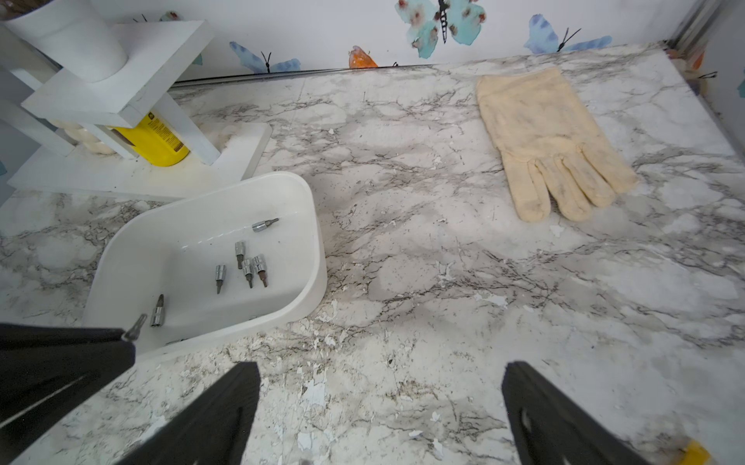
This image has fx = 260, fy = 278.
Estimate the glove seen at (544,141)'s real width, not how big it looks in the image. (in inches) That'd be about 5.2 in.
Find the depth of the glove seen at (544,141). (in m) Depth: 0.337 m.
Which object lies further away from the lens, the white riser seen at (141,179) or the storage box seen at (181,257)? The white riser, by depth.
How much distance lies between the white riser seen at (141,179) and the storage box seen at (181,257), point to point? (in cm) It comes to 16.5 cm.
